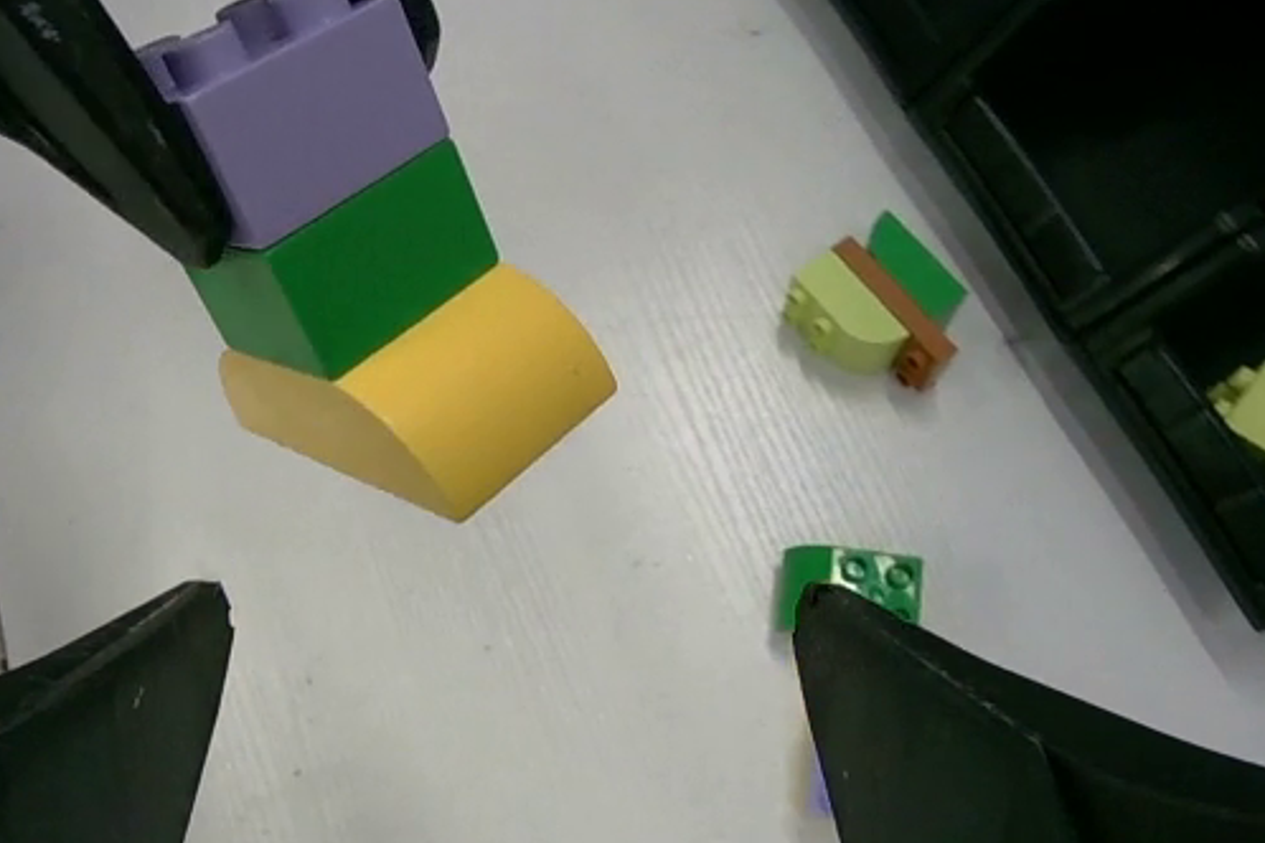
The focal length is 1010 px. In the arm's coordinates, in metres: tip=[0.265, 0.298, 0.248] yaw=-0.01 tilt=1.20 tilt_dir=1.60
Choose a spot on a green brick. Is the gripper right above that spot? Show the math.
Green brick: pixel (308, 303)
Going straight down, the gripper lands at: (584, 738)
Error right in the picture ≈ -0.021 m
Error up in the picture ≈ 0.030 m
Picture right, in the arm's axes = (cos(yaw), sin(yaw)) = (cos(-0.01), sin(-0.01)) = (1.000, -0.010)
Picture up, in the arm's axes = (-sin(yaw), cos(yaw)) = (0.010, 1.000)
Move = error right × picture right + error up × picture up = -0.021 × (1.000, -0.010) + 0.030 × (0.010, 1.000) = (-0.021, 0.030) m
Goal = tip + move = (0.265, 0.298) + (-0.021, 0.030) = (0.244, 0.328) m
Distance to move = √((-0.021)² + 0.030²) = 0.037 m
Lined up (within 0.02 m)? 0.037 ≥ 0.02, so no
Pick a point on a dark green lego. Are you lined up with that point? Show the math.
Dark green lego: pixel (880, 575)
Going straight down, the gripper lands at: (584, 738)
Error right in the picture ≈ 0.107 m
Error up in the picture ≈ 0.052 m
Picture right, in the arm's axes = (cos(yaw), sin(yaw)) = (cos(-0.01), sin(-0.01)) = (1.000, -0.010)
Picture up, in the arm's axes = (-sin(yaw), cos(yaw)) = (0.010, 1.000)
Move = error right × picture right + error up × picture up = 0.107 × (1.000, -0.010) + 0.052 × (0.010, 1.000) = (0.108, 0.051) m
Goal = tip + move = (0.265, 0.298) + (0.108, 0.051) = (0.373, 0.349) m
Distance to move = √(0.108² + 0.051²) = 0.119 m
Lined up (within 0.02 m)? 0.119 ≥ 0.02, so no
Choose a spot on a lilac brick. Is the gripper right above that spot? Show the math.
Lilac brick: pixel (303, 97)
Going straight down, the gripper lands at: (584, 738)
Error right in the picture ≈ -0.018 m
Error up in the picture ≈ 0.050 m
Picture right, in the arm's axes = (cos(yaw), sin(yaw)) = (cos(-0.01), sin(-0.01)) = (1.000, -0.010)
Picture up, in the arm's axes = (-sin(yaw), cos(yaw)) = (0.010, 1.000)
Move = error right × picture right + error up × picture up = -0.018 × (1.000, -0.010) + 0.050 × (0.010, 1.000) = (-0.017, 0.050) m
Goal = tip + move = (0.265, 0.298) + (-0.017, 0.050) = (0.248, 0.348) m
Distance to move = √((-0.017)² + 0.050²) = 0.053 m
Lined up (within 0.02 m)? 0.053 ≥ 0.02, so no
